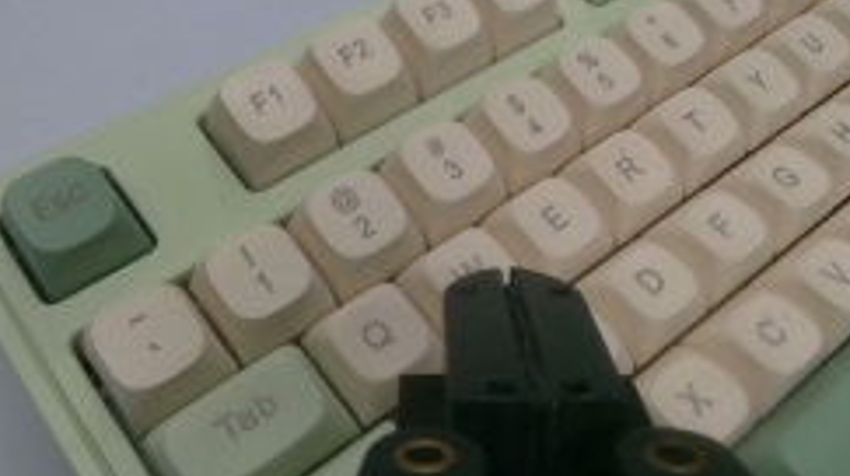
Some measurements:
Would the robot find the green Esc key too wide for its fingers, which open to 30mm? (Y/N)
N
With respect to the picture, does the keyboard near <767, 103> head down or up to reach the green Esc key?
Down
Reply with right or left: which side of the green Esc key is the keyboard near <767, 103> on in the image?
Right
